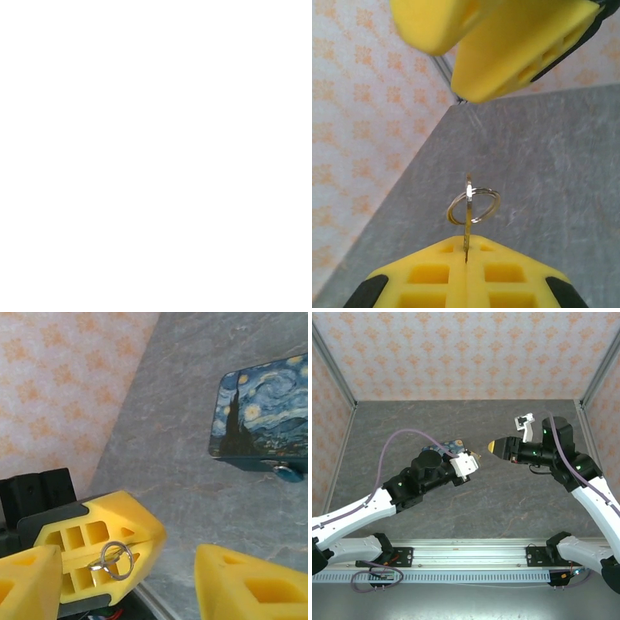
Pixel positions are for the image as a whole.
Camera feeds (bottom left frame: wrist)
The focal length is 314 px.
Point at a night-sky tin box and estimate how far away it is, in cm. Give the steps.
Pixel: (292, 411)
Endpoints: (288, 358), (300, 480)
Apparent size = √((300 - 288)² + (480 - 358)²) = 123 px
Physical size ≈ 15.1 cm
Distance = focal length × physical size / apparent size = 314 × 15.1 / 123 = 38.5 cm
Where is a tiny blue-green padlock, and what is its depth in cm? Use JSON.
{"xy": [286, 472], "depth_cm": 38.3}
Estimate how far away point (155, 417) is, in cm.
67.6
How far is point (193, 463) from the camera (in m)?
0.546
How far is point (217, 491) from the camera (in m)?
0.489
